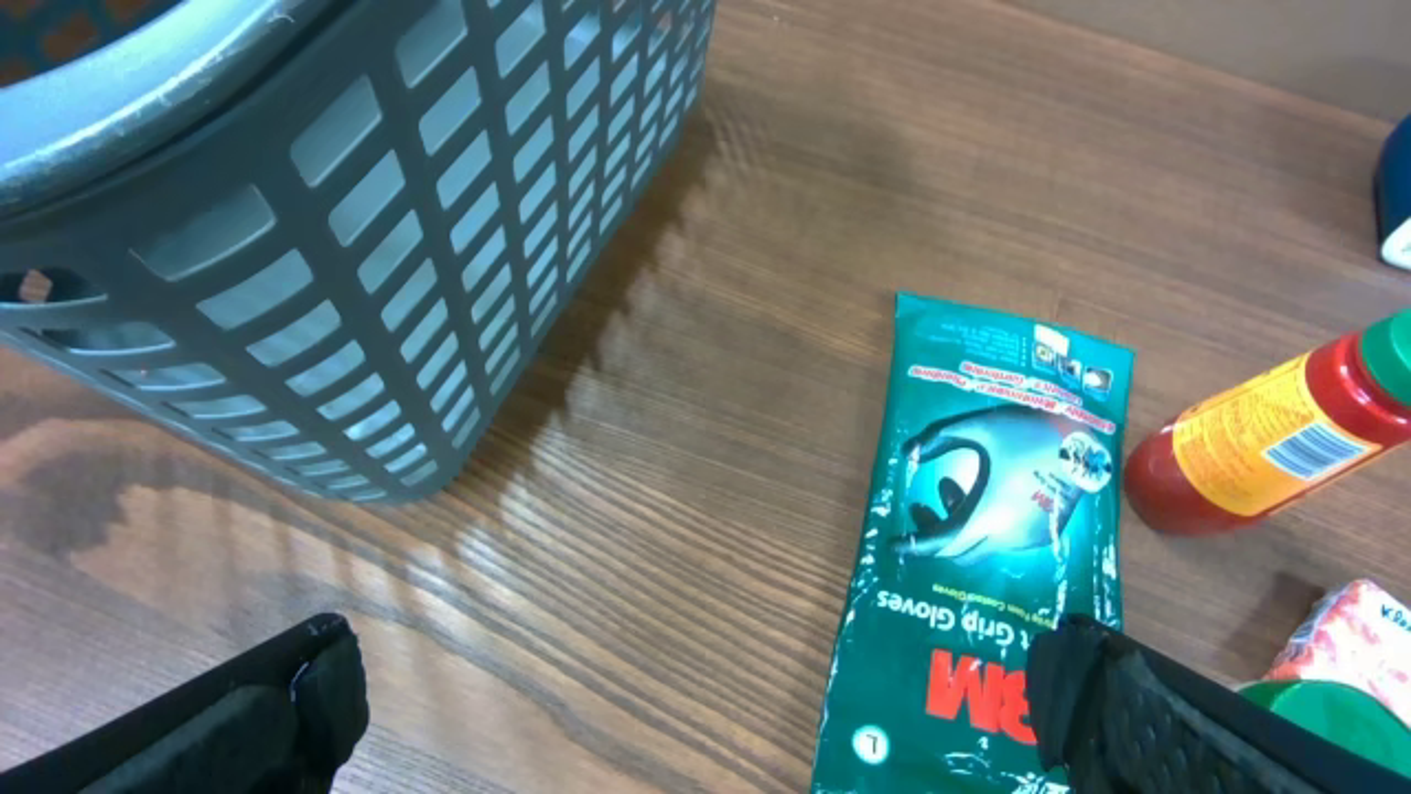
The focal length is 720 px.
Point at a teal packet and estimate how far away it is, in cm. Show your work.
Pixel: (986, 550)
Edges: (859, 543), (1118, 590)
Size in the image = √((1118 − 859)² + (590 − 543)²) = 263 px
True size ≈ 12.9 cm
Depth = focal length × true size ÷ size in the image = 720 × 12.9 ÷ 263 = 35.3 cm
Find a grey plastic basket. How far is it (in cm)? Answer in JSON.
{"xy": [296, 272], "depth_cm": 17.1}
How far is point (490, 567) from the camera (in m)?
0.353
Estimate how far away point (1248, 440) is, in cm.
31.5
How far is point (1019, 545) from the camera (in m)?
0.357
